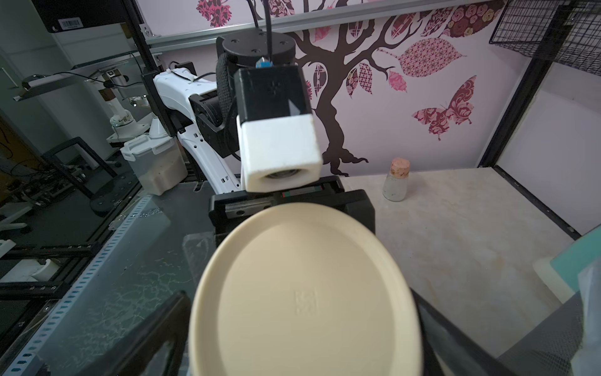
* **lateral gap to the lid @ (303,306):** Right by 0.004 meters.
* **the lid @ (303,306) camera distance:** 0.080 meters.
